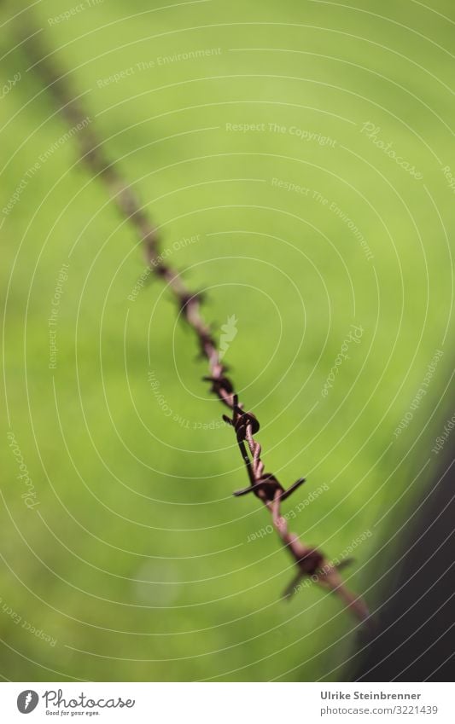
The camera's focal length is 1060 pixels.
Please report the distance between the lens and the rusty barbed wire at [200, 327]. Report lengths in millimeters. Tell me briefly.
Answer:
610 mm from the camera.
